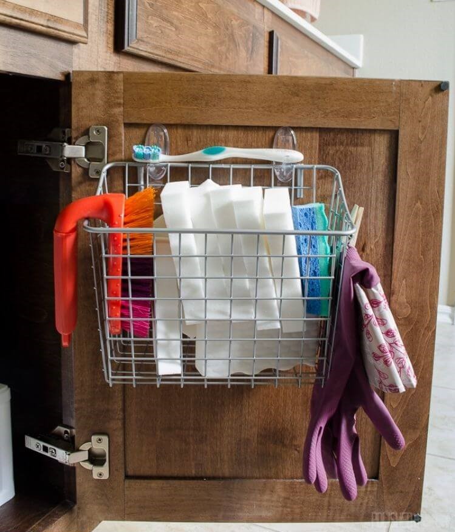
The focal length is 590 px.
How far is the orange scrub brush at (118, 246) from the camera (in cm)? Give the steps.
Edges: (114, 193), (114, 335)
True size across the line of sight: about 20.0 cm
Apparent size = 335 - 193 = 142 px
Distance from the camera = focal length * true size / apparent size = 590 * 20.0 / 142 = 83.1 cm
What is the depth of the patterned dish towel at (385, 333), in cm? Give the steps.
Edges: (359, 283), (395, 392)
True size across the line of sight: about 15.8 cm
Apparent size = sqrt((395 - 359)^2 + (392 - 283)^2) = 115 px
Distance from the camera = focal length * true size / apparent size = 590 * 15.8 / 115 = 81.1 cm
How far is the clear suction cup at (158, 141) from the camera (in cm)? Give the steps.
Edges: (156, 124), (156, 182)
True size across the line of sight: about 9.1 cm
Apparent size = 182 - 124 = 58 px
Distance from the camera = focal length * true size / apparent size = 590 * 9.1 / 58 = 92.6 cm
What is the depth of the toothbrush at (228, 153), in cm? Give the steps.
Edges: (132, 153), (303, 156)
True size across the line of sight: about 26.3 cm
Apparent size = sqrt((303 - 132)^2 + (156 - 153)^2) = 171 px
Distance from the camera = focal length * true size / apparent size = 590 * 26.3 / 171 = 90.7 cm
